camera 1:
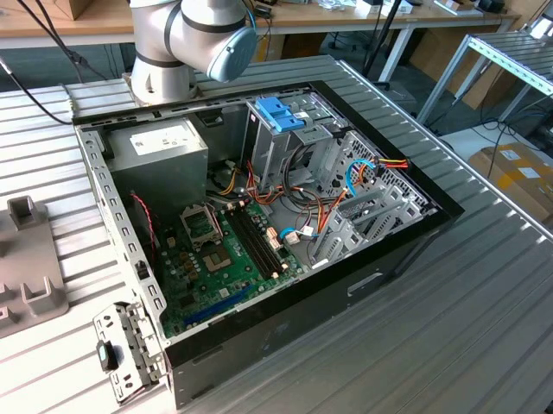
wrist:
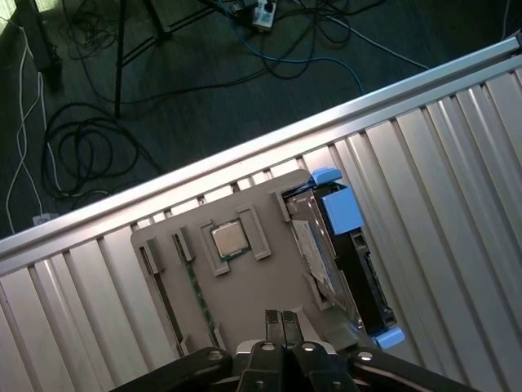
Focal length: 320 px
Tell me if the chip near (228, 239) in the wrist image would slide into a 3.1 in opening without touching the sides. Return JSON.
{"estimate": true}
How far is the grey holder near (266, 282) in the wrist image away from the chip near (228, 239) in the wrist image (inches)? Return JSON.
{"estimate_in": 2.4}
